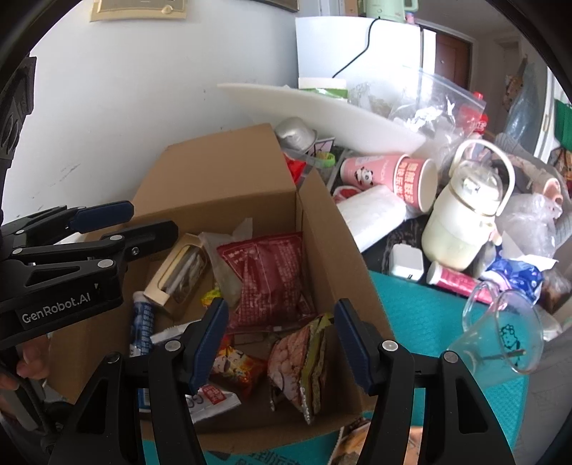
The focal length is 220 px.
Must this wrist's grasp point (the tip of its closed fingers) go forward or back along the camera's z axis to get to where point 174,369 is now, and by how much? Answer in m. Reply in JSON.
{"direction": "back", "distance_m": 0.068}

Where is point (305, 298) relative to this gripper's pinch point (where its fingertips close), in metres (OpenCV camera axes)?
(0.024, 0.021, 0.099)

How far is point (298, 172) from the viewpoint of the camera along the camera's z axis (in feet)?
1.010

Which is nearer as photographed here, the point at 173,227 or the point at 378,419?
the point at 378,419

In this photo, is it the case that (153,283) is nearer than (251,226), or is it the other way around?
(153,283)

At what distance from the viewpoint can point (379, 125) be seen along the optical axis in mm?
271

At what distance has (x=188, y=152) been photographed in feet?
1.148

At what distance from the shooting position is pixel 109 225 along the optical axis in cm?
13.7

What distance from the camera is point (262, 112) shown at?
1.262ft

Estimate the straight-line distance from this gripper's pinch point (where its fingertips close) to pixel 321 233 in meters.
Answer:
0.084

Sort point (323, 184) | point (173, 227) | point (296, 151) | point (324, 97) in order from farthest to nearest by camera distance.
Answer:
point (296, 151) > point (324, 97) > point (323, 184) > point (173, 227)

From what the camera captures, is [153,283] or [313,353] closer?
[313,353]

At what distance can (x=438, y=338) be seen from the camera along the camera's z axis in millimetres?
198

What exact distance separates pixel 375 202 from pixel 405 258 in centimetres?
9.1

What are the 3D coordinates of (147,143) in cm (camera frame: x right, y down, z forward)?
(-28.4, -21.4, 36.6)

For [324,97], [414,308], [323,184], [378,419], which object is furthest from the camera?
[324,97]

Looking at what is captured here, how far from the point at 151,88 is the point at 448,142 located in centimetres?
60.5

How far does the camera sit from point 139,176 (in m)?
0.379

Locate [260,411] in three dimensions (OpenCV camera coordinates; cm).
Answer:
(-2.0, 16.0, 16.6)

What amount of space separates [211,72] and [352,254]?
587mm

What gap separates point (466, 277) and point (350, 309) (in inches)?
10.19

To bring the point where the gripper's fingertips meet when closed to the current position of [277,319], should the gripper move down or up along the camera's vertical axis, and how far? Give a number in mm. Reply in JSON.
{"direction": "down", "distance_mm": 39}

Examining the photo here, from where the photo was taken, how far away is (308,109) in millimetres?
320

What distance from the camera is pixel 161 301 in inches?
8.10

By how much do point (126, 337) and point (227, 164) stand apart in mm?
270

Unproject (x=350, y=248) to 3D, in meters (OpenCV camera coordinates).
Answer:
(0.049, 0.003, 0.152)

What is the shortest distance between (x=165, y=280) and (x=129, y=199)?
0.275 meters
